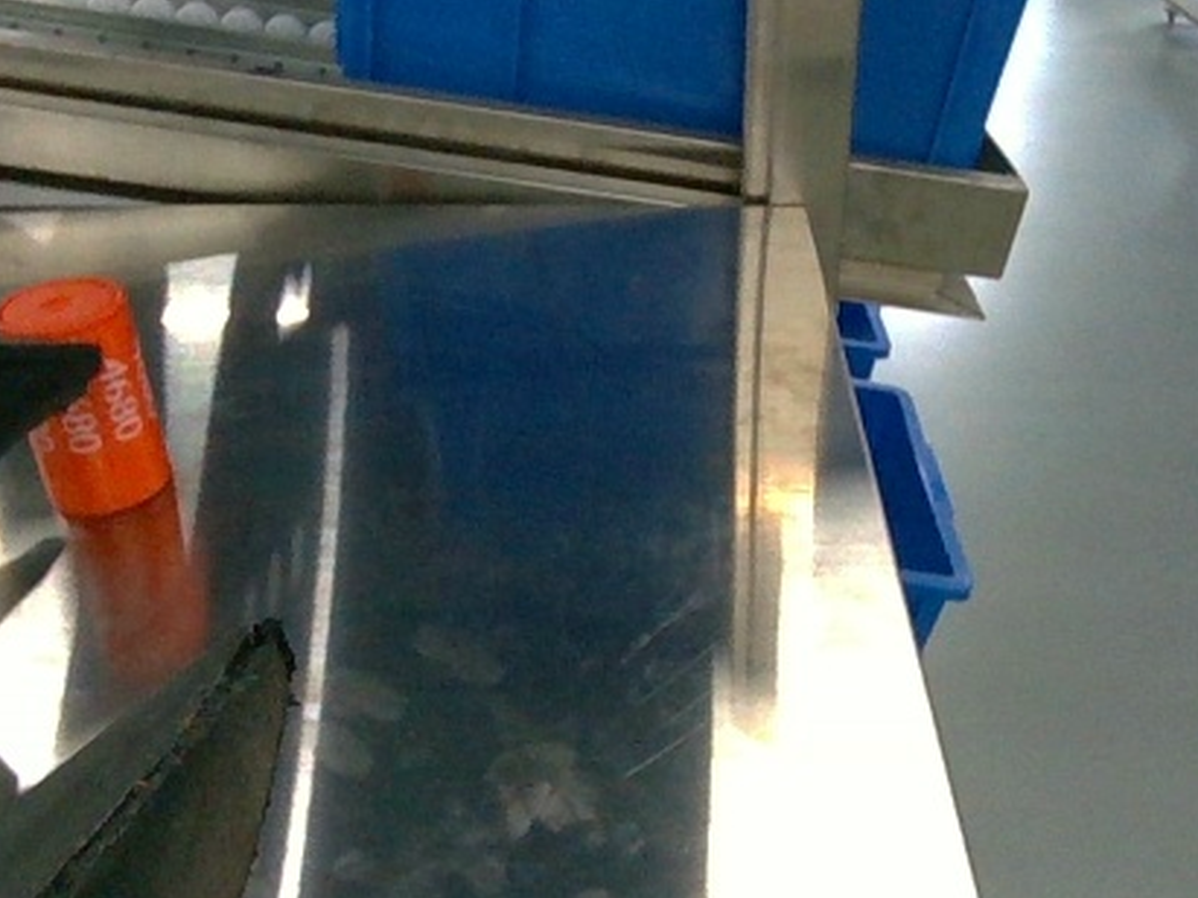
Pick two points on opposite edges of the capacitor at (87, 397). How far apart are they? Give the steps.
True size ≈ 9.4 cm
Edge pixels: (51, 281), (124, 512)
Apparent size = √((124 − 51)² + (512 − 281)²) = 242 px
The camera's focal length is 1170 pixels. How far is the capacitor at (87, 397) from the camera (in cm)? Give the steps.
Depth = focal length × true size / apparent size = 1170 × 9.4 / 242 = 45.4 cm
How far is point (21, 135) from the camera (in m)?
0.75
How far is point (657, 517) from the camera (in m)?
0.47
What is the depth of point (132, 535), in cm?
45.6
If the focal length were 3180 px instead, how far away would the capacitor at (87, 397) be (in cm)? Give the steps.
Depth = focal length × true size / apparent size = 3180 × 9.4 / 242 = 123.5 cm
